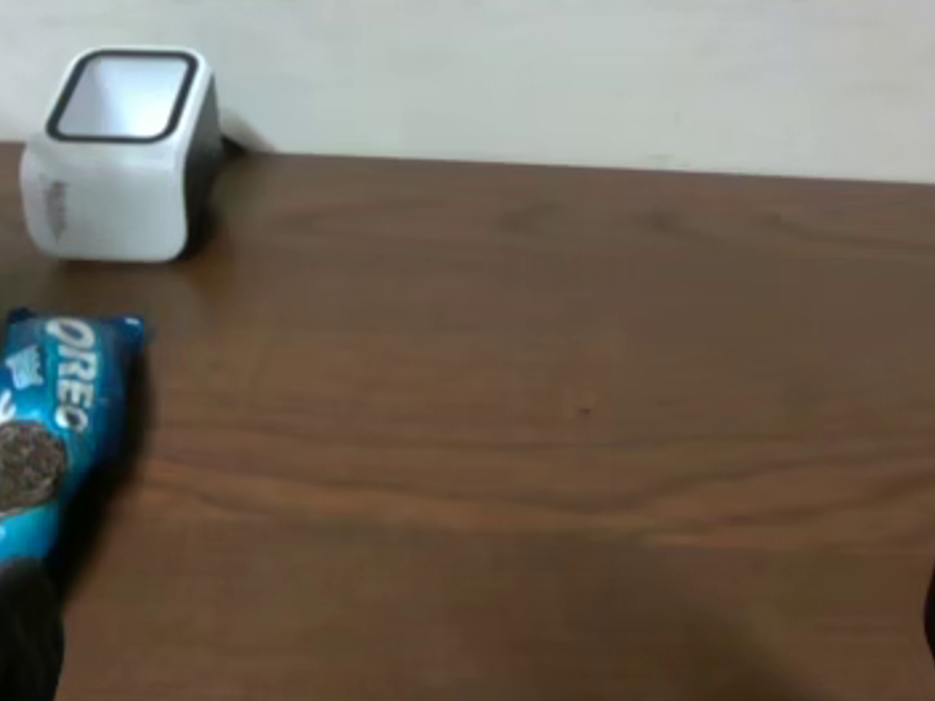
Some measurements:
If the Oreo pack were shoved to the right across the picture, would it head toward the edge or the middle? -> The middle
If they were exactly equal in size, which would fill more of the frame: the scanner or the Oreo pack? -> The Oreo pack
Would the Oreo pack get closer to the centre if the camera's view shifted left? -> Yes
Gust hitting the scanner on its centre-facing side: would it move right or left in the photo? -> Left
